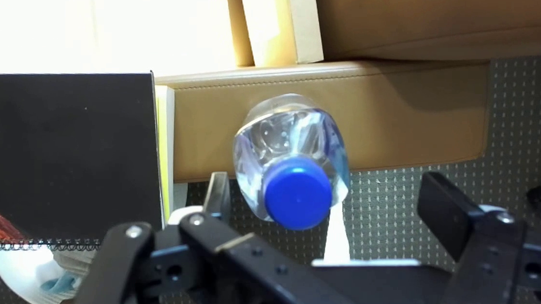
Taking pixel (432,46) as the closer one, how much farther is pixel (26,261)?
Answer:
51.8 cm
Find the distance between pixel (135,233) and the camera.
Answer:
10.5 cm
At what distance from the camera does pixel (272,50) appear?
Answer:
41.7 cm
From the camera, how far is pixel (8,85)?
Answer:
27.3 cm
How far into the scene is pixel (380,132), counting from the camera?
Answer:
32.1 cm
